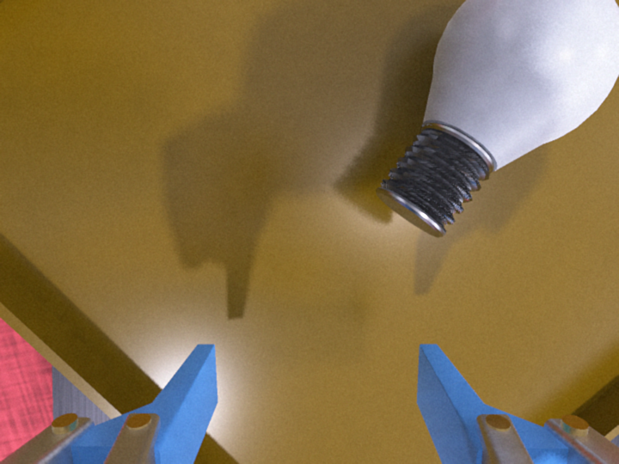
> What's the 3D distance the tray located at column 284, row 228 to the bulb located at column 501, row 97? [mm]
79
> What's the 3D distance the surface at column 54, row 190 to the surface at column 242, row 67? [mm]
75
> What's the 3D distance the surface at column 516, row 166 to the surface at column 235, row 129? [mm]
106
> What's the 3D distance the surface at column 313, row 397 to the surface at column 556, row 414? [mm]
106
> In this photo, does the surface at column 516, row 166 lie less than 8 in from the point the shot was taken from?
yes
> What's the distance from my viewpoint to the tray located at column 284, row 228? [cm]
14.3
